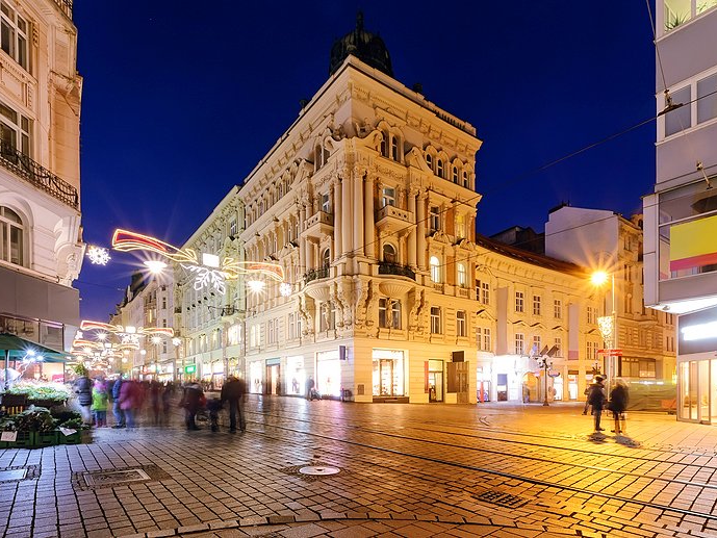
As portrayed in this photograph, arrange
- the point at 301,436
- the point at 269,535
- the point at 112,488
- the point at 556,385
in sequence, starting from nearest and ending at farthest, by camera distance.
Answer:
1. the point at 269,535
2. the point at 112,488
3. the point at 301,436
4. the point at 556,385

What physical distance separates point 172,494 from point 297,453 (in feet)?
12.2

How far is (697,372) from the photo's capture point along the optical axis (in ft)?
54.0

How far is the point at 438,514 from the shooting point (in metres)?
5.90

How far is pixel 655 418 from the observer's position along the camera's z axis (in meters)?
18.9

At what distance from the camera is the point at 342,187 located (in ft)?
94.4

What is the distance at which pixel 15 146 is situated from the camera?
1577 centimetres

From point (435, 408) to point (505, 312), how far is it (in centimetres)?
1596

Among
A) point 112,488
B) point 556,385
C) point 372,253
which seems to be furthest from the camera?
point 556,385

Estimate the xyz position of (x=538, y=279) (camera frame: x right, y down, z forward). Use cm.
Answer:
(1624, 92, 4121)

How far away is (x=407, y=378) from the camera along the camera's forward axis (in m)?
29.7

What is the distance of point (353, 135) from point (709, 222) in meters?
19.3

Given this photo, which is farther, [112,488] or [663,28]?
[663,28]

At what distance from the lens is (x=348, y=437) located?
12.5 metres

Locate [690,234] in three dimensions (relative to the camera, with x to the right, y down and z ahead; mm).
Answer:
(11025, -1147, 15229)

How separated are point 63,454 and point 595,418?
569 inches

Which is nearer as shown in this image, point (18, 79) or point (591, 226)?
point (18, 79)

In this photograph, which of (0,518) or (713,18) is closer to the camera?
(0,518)

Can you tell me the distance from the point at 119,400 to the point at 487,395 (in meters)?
28.8

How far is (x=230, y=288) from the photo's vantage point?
48.5 m

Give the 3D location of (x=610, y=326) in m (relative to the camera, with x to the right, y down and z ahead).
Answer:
(13.04, 2.95, 23.69)

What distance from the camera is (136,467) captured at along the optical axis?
829 cm

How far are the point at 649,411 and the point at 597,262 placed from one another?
26576 mm
